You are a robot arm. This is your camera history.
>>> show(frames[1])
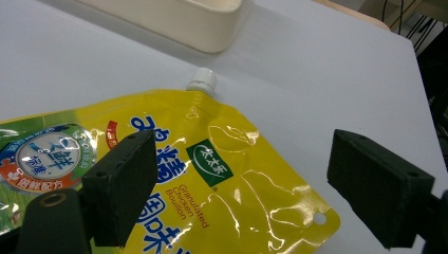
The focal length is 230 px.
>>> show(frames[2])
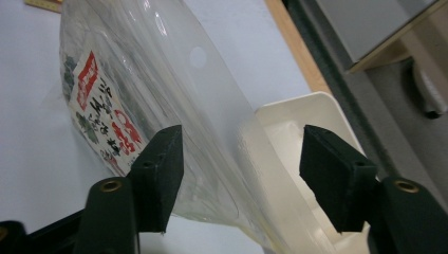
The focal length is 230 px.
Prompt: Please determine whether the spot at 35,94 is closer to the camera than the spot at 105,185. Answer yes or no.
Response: No

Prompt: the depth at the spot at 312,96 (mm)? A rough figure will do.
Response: 327 millimeters, roughly.

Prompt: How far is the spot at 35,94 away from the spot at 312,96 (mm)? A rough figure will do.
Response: They're about 382 millimeters apart.

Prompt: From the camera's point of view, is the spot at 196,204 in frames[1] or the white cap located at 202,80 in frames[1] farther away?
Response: The white cap located at 202,80 in frames[1] is more distant.

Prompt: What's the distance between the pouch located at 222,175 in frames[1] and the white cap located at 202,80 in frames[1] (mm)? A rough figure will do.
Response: Looks like 71 millimeters.

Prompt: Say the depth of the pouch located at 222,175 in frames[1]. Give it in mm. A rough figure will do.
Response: It's 146 millimeters away.

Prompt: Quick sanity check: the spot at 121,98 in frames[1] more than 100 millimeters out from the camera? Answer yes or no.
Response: Yes

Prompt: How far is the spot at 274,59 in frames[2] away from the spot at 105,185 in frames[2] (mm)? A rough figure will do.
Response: It's about 440 millimeters.

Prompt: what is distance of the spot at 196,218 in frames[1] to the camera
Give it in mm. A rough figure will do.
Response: Close to 127 millimeters.

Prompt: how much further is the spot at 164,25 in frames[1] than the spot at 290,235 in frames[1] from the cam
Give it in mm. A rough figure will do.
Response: The spot at 164,25 in frames[1] is 77 millimeters farther back.

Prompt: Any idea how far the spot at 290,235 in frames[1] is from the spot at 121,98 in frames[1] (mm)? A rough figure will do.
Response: Just about 138 millimeters.

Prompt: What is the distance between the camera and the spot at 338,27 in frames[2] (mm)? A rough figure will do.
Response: Roughly 1404 millimeters.

